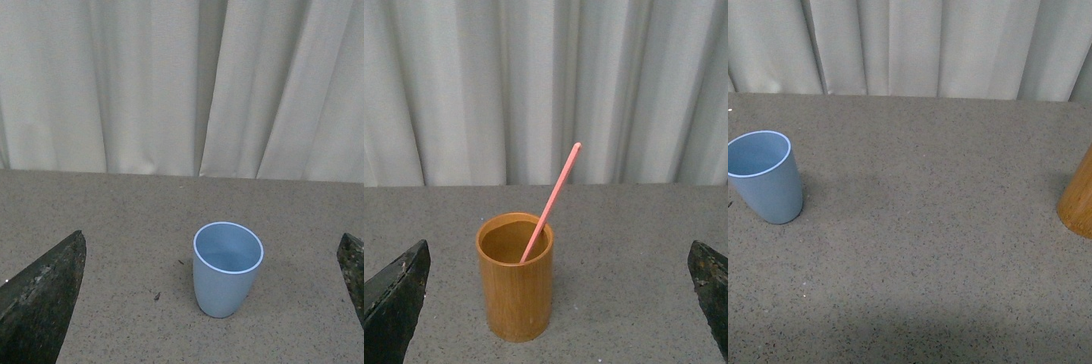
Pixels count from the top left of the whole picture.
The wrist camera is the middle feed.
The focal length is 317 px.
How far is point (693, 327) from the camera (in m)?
0.377
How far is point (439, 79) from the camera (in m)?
0.552
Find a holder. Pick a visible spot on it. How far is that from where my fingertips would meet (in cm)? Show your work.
Where the fingertips would meet: pixel (552, 248), depth ~ 10.0 cm
Holder: pixel (516, 279), depth ~ 30.8 cm
Ahead = object depth - fingertip depth = 30.8 - 10.0 = 20.8 cm
Right of the fingertips ~ -1.8 cm
Down from the fingertips ~ 7.7 cm
Straight-line distance = sqrt(ahead**2 + right**2 + down**2) = sqrt(20.8**2 + (-1.8)**2 + 7.7**2) = 22.3 cm
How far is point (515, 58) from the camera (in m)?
0.563
